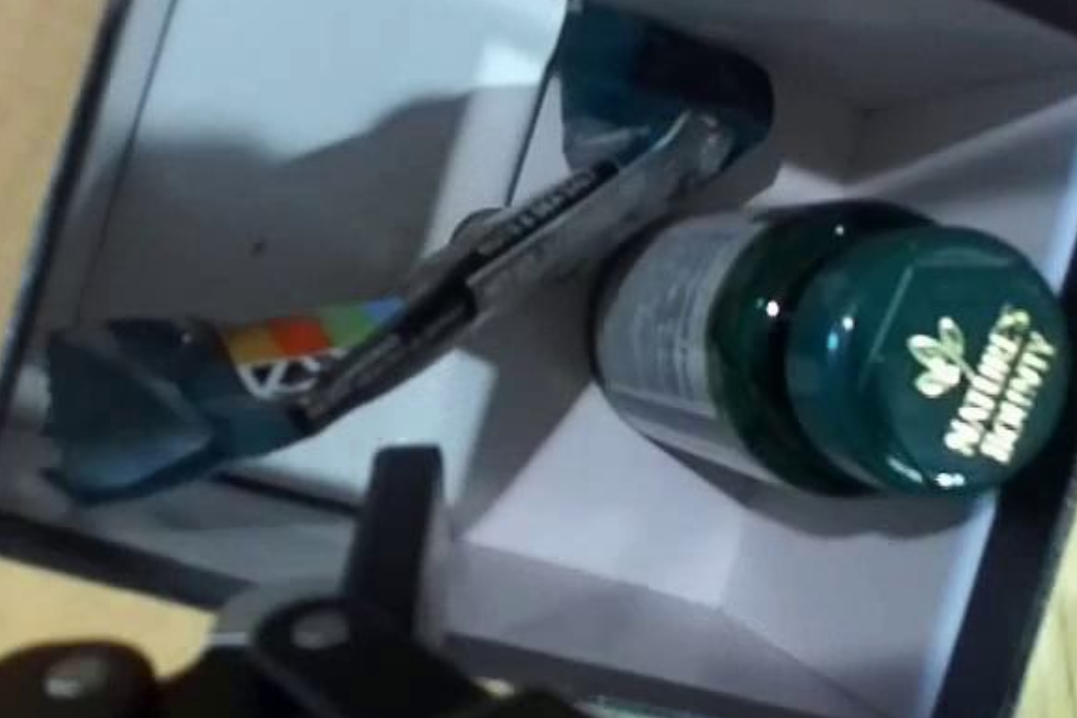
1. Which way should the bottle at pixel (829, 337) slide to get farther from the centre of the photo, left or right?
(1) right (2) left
(1) right
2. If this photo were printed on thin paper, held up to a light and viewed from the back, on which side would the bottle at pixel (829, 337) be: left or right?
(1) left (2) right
(1) left
